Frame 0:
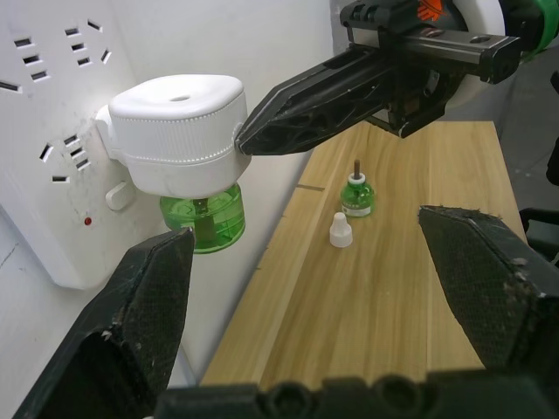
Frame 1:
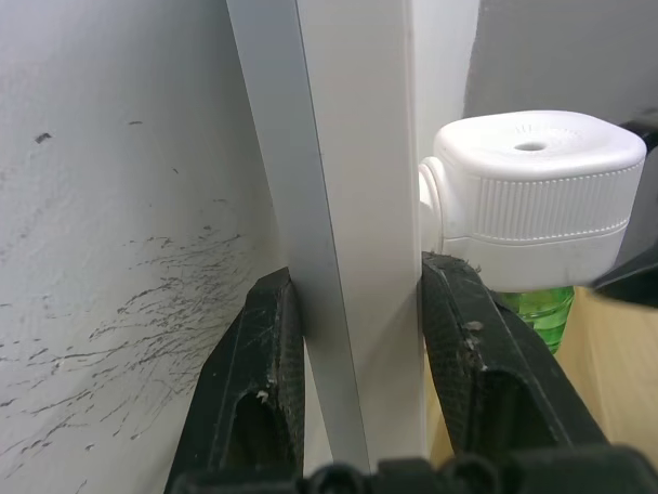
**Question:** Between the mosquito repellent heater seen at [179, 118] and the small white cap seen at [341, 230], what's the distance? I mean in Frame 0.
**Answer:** approx. 0.301 m

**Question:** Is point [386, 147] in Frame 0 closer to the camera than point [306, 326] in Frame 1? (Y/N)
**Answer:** N

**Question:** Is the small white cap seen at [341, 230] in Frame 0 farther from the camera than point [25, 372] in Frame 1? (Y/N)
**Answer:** Y

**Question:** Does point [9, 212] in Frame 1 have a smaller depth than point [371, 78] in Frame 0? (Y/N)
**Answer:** Y

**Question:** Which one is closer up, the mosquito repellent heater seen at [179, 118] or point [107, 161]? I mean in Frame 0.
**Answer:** the mosquito repellent heater seen at [179, 118]

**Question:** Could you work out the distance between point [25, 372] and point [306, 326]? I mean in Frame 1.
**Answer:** approx. 0.052 m

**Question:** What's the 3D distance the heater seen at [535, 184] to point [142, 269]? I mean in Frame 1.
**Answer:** approx. 0.084 m

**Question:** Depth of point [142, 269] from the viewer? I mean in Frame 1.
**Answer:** approx. 0.088 m

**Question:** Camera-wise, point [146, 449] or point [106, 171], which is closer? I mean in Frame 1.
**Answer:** point [106, 171]

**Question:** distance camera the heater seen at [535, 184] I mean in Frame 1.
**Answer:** approx. 0.090 m

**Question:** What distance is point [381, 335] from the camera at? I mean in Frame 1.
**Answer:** approx. 0.090 m

